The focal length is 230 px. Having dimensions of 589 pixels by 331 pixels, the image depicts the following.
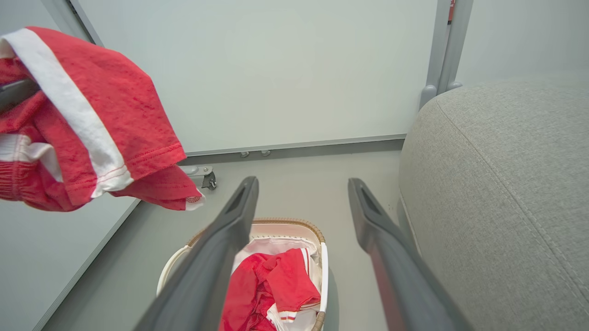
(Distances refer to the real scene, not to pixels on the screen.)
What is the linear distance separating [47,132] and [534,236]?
16.40 inches

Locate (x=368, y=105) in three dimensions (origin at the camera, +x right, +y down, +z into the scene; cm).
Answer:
(22.6, -18.1, 69.2)

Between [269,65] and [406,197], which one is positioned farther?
[269,65]

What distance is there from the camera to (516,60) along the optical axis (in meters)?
0.564

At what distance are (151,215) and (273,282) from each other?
2.075ft

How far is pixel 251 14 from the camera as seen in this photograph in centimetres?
57.7

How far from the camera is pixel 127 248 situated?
0.692 meters

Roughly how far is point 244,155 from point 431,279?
926mm

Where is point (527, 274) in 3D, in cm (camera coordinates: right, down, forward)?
(19.9, 9.5, 18.3)

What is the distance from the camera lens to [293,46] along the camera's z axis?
0.614 metres

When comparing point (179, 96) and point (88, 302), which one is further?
point (179, 96)

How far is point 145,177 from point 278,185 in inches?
22.60

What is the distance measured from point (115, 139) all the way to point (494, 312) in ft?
1.210

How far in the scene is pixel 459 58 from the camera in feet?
1.912

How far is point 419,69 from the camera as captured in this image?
24.06 inches

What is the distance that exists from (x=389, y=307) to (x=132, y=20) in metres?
0.855

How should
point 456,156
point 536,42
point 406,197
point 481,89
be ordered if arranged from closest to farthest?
1. point 456,156
2. point 481,89
3. point 406,197
4. point 536,42

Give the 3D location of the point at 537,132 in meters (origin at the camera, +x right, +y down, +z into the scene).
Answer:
(0.278, -0.036, 0.248)

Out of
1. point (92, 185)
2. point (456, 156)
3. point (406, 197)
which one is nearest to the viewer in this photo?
point (92, 185)

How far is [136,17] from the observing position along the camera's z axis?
608 millimetres

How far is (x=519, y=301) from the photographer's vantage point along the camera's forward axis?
18.3 cm

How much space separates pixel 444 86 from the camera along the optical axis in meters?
0.629

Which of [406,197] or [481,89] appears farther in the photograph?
[406,197]
